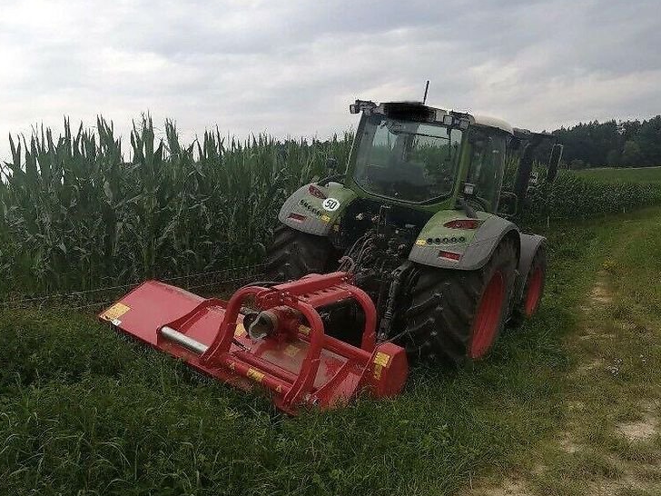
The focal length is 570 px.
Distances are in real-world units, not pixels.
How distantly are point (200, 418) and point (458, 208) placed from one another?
2571 mm

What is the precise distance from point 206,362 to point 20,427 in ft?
3.44

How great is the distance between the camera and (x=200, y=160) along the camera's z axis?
586cm

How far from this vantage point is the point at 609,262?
880 centimetres

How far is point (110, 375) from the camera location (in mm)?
3182

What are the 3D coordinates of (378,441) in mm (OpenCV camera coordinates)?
(233, 940, 2757)

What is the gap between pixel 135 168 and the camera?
5172 mm

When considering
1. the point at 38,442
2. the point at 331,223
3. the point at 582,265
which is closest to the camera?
the point at 38,442

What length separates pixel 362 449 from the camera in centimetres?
269

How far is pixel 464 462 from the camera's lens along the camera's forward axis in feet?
9.33

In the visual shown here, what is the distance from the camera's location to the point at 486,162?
4639 millimetres

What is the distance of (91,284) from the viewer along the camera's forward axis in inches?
193

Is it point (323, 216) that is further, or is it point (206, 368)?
point (323, 216)

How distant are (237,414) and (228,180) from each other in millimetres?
3644

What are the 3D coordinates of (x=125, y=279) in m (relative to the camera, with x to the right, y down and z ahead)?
(-1.86, 0.29, 5.21)

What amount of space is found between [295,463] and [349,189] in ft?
8.55

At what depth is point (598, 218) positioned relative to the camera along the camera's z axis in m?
17.1

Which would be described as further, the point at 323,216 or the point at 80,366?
the point at 323,216

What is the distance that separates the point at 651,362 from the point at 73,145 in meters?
5.18

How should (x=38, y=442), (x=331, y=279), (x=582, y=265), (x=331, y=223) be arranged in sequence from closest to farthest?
1. (x=38, y=442)
2. (x=331, y=279)
3. (x=331, y=223)
4. (x=582, y=265)

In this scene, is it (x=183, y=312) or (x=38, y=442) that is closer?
(x=38, y=442)

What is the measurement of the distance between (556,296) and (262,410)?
5023mm

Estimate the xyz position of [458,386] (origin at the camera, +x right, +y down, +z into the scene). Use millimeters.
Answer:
(841, 905, 3692)
